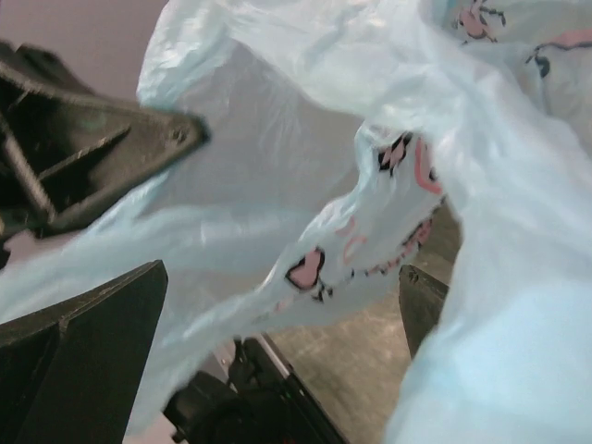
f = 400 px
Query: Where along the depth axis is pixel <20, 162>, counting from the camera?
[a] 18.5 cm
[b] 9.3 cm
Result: a
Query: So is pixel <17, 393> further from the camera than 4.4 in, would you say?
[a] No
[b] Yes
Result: a
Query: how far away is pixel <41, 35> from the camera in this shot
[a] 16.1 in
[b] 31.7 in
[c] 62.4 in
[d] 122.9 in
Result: a
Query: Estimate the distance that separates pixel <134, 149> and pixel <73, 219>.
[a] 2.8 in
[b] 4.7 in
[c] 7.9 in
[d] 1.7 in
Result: d
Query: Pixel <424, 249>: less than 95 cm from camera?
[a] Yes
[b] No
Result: a
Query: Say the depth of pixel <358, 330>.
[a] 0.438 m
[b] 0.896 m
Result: a
